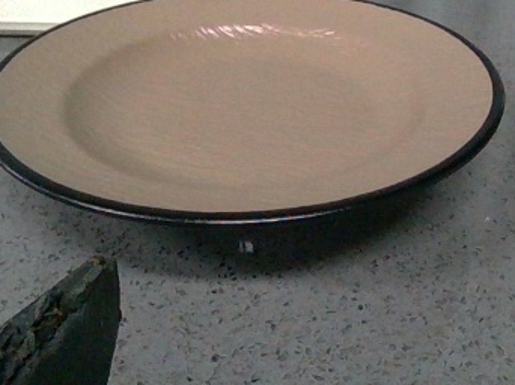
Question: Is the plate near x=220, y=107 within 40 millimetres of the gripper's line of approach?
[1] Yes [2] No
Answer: [2]

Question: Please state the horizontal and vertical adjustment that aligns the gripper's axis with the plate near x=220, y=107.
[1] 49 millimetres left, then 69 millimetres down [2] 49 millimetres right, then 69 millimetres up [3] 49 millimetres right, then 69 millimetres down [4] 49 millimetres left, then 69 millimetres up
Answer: [1]

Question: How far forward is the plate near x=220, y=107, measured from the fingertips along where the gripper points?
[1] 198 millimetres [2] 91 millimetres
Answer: [1]

